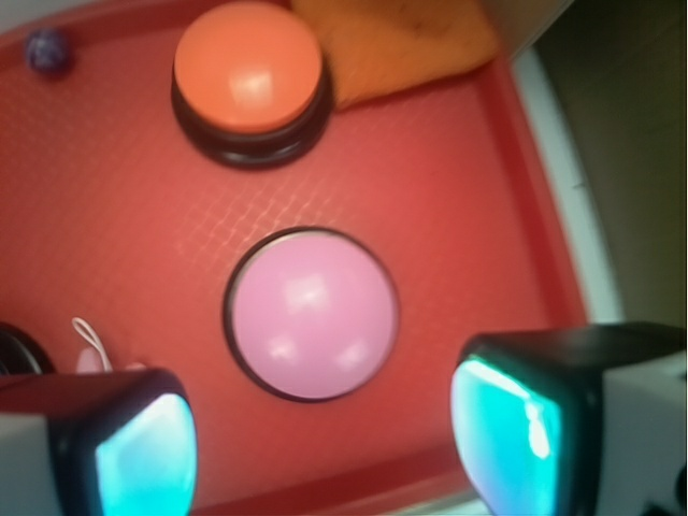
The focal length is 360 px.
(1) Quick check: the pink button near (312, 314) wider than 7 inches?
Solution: no
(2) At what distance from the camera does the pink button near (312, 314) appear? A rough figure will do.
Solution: 15 centimetres.
